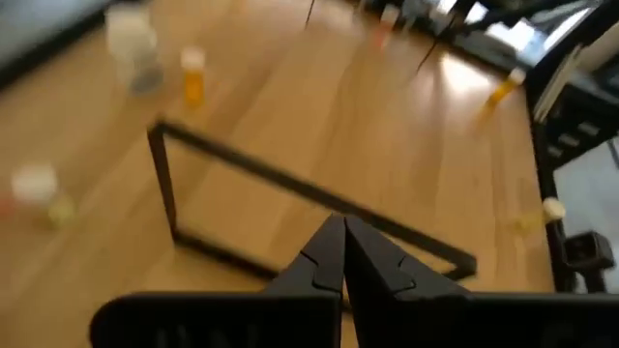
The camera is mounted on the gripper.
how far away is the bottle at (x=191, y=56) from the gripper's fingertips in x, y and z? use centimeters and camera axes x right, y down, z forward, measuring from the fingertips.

(-15.7, -16.7, 27.2)

